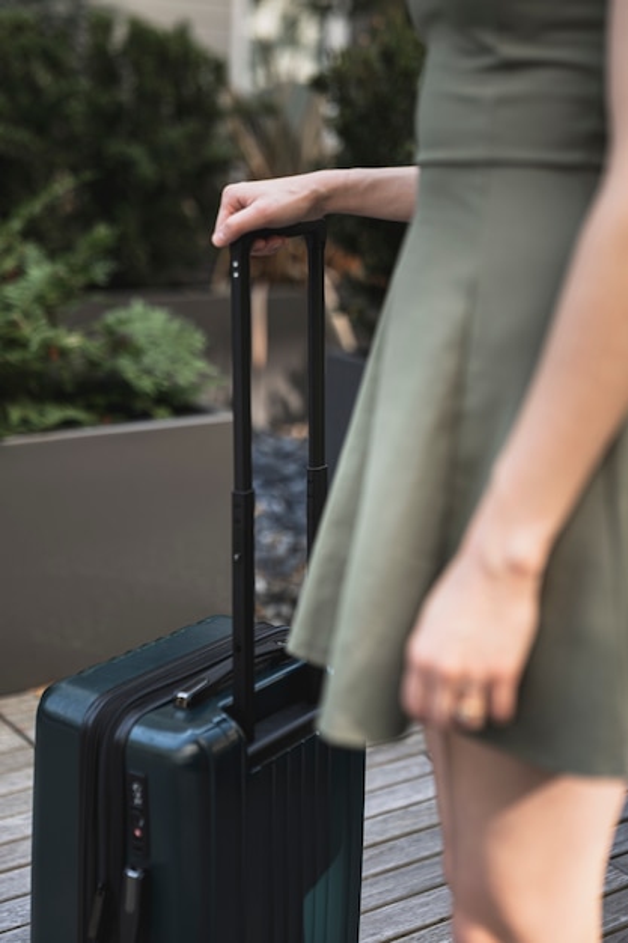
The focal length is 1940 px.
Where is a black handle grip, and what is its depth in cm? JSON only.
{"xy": [244, 442], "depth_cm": 176.8}
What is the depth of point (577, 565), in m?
1.370
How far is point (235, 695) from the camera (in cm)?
181.7
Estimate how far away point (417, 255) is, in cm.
143.3
